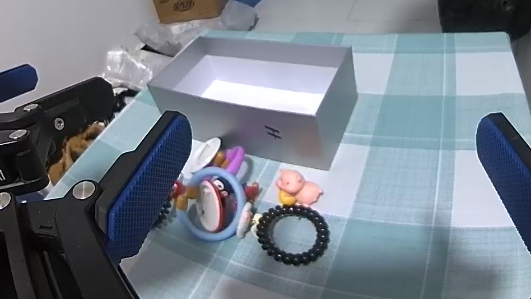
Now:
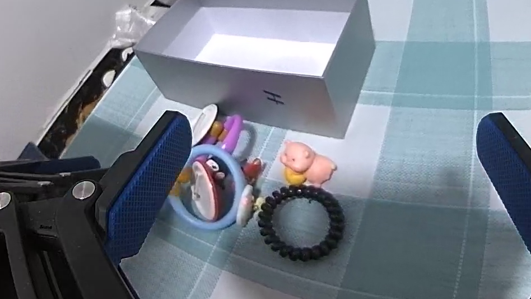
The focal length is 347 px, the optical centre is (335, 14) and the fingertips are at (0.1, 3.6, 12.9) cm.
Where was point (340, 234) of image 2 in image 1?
[325, 244]
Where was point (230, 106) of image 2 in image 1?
[232, 140]
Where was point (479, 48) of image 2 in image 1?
[446, 101]
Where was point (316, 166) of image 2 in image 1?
[306, 190]
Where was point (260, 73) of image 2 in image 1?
[261, 110]
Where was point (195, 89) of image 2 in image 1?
[201, 122]
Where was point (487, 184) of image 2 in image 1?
[450, 206]
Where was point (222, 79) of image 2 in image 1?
[226, 115]
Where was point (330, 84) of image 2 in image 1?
[320, 123]
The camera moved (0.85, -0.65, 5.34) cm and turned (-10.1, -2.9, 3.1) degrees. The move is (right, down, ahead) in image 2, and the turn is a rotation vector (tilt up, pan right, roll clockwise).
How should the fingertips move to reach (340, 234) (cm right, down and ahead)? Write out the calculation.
In image 1: (325, 244)
Lens distortion: too large to triangulate
Estimated depth ≈ 16.8 cm
Right of the camera ≈ 0.3 cm
Down from the camera ≈ 12.5 cm
From the fingertips = (right, down, depth) − fingertips = (0.3, 12.5, 16.8) − (0.1, 3.6, 12.9) = (0.2, 8.9, 3.9) cm
Between the fingers? no
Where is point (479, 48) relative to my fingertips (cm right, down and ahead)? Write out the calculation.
In image 1: (446, 101)
Lens distortion: too large to triangulate
Estimated depth ≈ 26.8 cm
Right of the camera ≈ 11.9 cm
Down from the camera ≈ 2.8 cm
From the fingertips = (right, down, depth) − fingertips = (11.9, 2.8, 26.8) − (0.1, 3.6, 12.9) = (11.8, -0.8, 13.9) cm
Between the fingers? no
